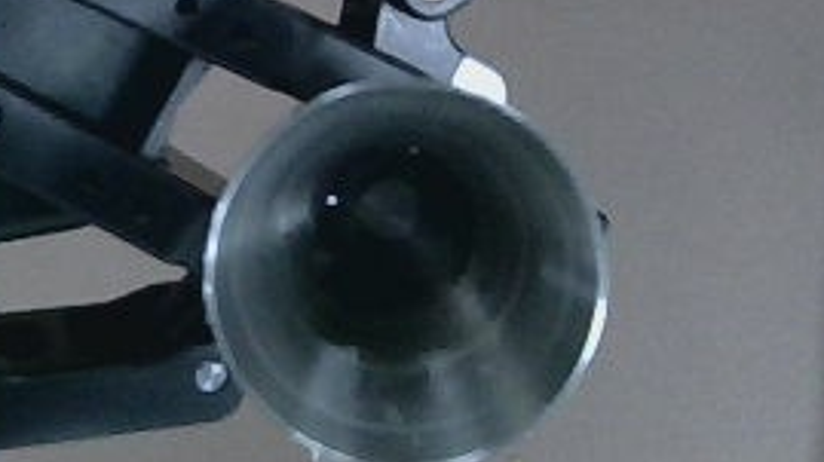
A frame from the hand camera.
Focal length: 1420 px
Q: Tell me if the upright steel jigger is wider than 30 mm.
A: yes
